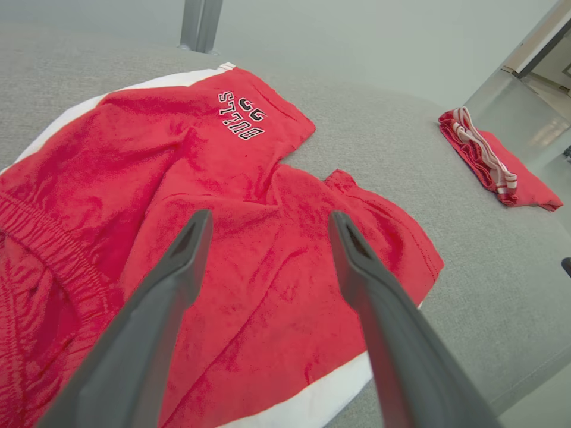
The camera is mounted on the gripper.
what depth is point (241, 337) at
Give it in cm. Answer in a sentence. The range from the camera to point (241, 337) is 17.8 cm.
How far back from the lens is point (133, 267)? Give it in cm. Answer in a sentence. Measured from the camera, point (133, 267) is 15.7 cm away.
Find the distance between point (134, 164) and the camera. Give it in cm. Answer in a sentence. Point (134, 164) is at a depth of 19.3 cm.
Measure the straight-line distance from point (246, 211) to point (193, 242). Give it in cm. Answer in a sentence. The vector from point (246, 211) to point (193, 242) has a length of 11.4 cm.
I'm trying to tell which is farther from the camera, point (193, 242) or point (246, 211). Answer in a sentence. In terms of distance to the camera, between point (193, 242) and point (246, 211) the larger belongs to point (246, 211).
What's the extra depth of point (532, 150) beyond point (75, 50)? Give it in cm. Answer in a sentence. Point (532, 150) sits deeper in the scene than point (75, 50), by 183.2 cm.
